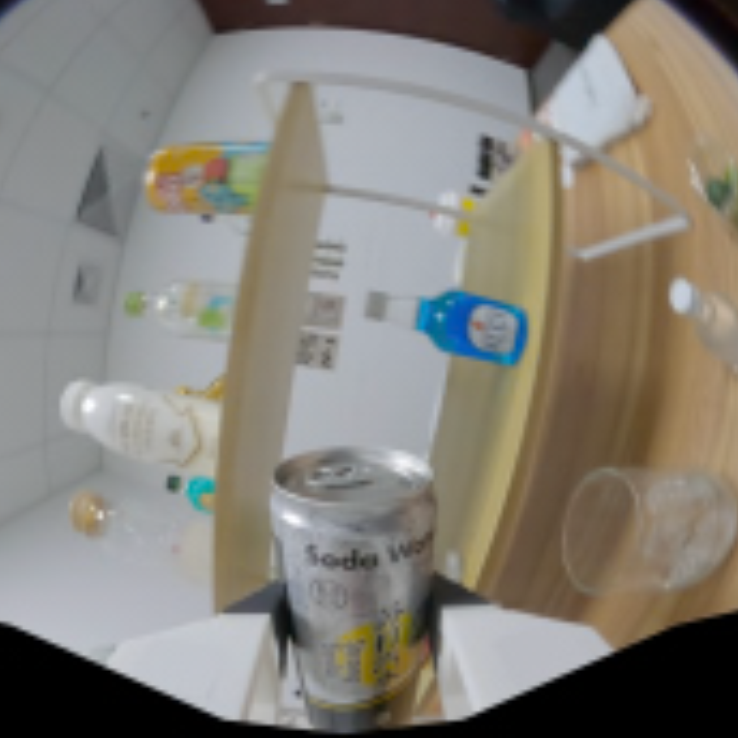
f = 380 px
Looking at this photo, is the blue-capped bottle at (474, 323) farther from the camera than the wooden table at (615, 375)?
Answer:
no
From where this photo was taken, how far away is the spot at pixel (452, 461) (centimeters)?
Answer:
32 centimeters
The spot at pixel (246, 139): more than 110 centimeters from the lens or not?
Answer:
yes
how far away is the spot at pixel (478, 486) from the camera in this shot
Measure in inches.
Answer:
10 inches
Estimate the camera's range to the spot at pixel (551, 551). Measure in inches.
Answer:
14 inches
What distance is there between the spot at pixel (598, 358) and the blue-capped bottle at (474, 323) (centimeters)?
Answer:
24 centimeters
